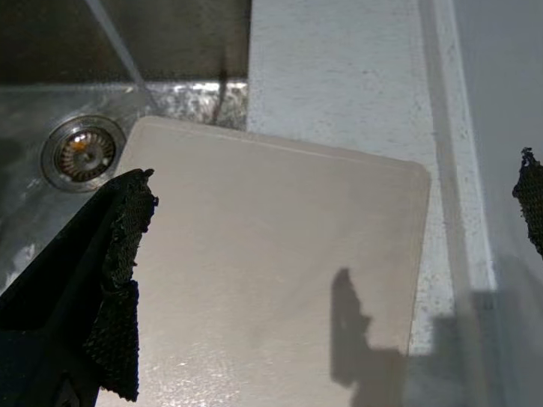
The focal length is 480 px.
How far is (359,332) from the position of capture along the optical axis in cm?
33.5

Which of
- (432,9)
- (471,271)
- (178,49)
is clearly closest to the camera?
(471,271)

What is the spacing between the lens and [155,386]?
333 millimetres

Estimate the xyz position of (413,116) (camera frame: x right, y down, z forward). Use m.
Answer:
(0.117, -0.072, 0.389)

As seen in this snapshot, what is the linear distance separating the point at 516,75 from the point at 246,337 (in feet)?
0.786

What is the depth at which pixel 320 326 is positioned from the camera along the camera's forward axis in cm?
33.8

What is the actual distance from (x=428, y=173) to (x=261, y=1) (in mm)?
226

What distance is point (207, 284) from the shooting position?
355mm

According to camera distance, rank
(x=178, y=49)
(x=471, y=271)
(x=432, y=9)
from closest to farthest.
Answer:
1. (x=471, y=271)
2. (x=432, y=9)
3. (x=178, y=49)

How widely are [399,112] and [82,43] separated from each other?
430mm

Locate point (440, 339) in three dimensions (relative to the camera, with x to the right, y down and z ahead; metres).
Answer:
(0.117, 0.095, 0.329)

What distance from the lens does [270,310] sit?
34.5cm

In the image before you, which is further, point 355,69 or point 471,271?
point 355,69

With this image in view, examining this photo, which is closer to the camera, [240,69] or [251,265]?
[251,265]

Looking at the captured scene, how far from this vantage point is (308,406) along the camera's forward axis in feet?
1.051

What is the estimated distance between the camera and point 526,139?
9.71 inches

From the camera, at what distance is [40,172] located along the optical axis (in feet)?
2.093

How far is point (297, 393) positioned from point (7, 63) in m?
0.590

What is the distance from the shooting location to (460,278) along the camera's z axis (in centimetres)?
32.1

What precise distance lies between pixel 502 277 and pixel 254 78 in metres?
0.258

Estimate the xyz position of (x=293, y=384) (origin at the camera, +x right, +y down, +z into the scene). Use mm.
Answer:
(15, 123, 326)

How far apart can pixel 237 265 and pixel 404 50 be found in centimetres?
23.4

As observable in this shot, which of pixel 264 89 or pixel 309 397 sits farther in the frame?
pixel 264 89
